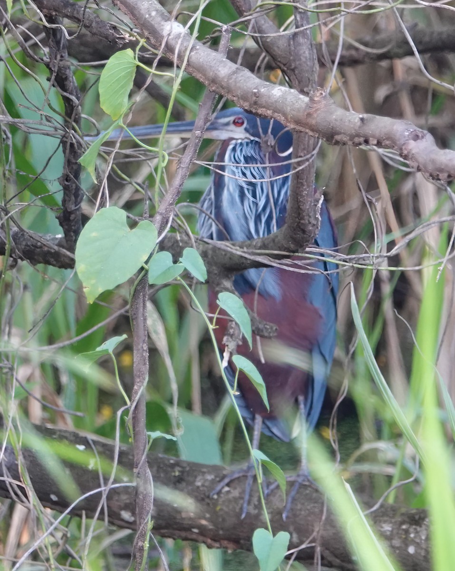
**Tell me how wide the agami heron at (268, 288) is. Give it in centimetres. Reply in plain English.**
In reality, the agami heron at (268, 288) is 12.1 cm wide.

